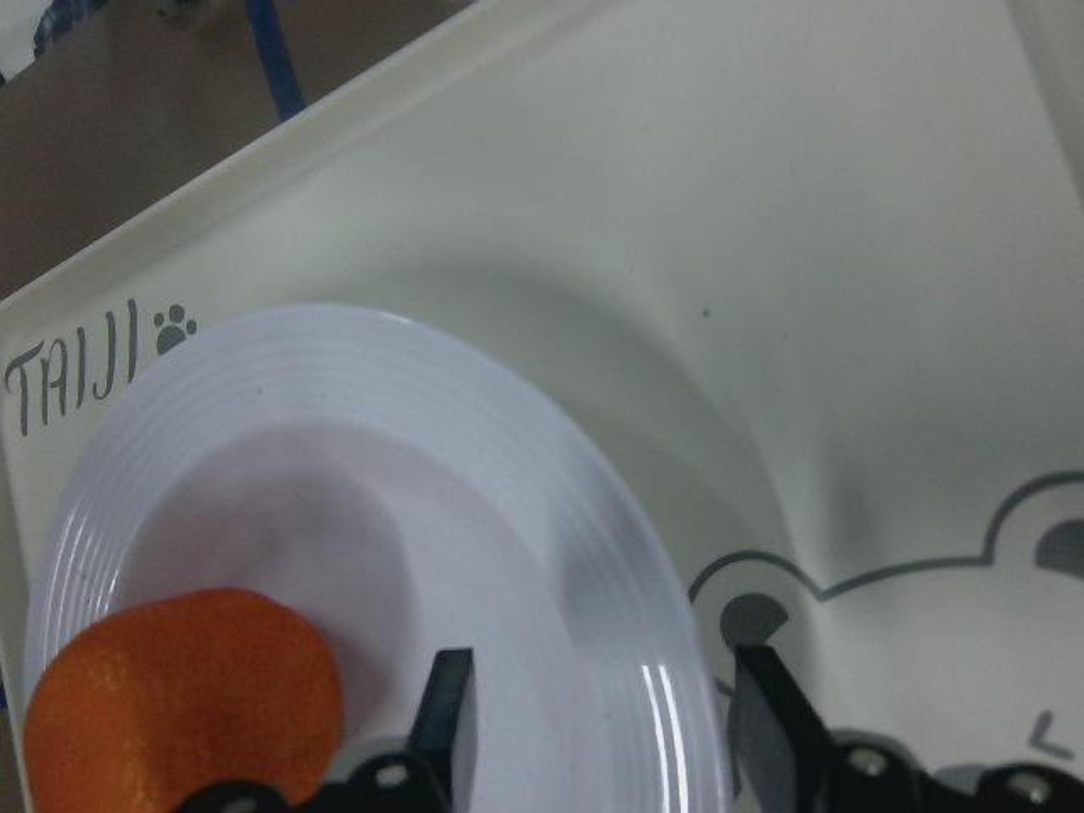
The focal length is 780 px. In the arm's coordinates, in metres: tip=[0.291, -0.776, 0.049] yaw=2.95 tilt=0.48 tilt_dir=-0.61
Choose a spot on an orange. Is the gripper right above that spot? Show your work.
Orange: at (190, 693)
Going straight down, the gripper lands at: (651, 662)
Gap right in the image ≈ -0.098 m
Gap up in the image ≈ -0.005 m
Image right, in the arm's axes = (cos(yaw), sin(yaw)) = (cos(2.95), sin(2.95)) = (-0.982, 0.190)
Image up, in the arm's axes = (-sin(yaw), cos(yaw)) = (-0.190, -0.982)
Move = gap right × image right + gap up × image up = -0.098 × (-0.982, 0.190) + (-0.005) × (-0.190, -0.982) = (0.097, -0.014) m
New position = tip + move = (0.291, -0.776) + (0.097, -0.014) = (0.388, -0.790) m
Length of the move = √(0.097² + (-0.014)²) = 0.098 m
Lined up (within 0.02 m)? 0.098 ≥ 0.02, so no
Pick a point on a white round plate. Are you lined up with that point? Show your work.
White round plate: at (329, 458)
Going straight down, the gripper lands at: (651, 662)
Gap right in the image ≈ -0.089 m
Gap up in the image ≈ 0.051 m
Image right, in the arm's axes = (cos(yaw), sin(yaw)) = (cos(2.95), sin(2.95)) = (-0.982, 0.190)
Image up, in the arm's axes = (-sin(yaw), cos(yaw)) = (-0.190, -0.982)
Move = gap right × image right + gap up × image up = -0.089 × (-0.982, 0.190) + 0.051 × (-0.190, -0.982) = (0.078, -0.067) m
New position = tip + move = (0.291, -0.776) + (0.078, -0.067) = (0.369, -0.843) m
Length of the move = √(0.078² + (-0.067)²) = 0.103 m
Lined up (within 0.02 m)? 0.103 ≥ 0.02, so no
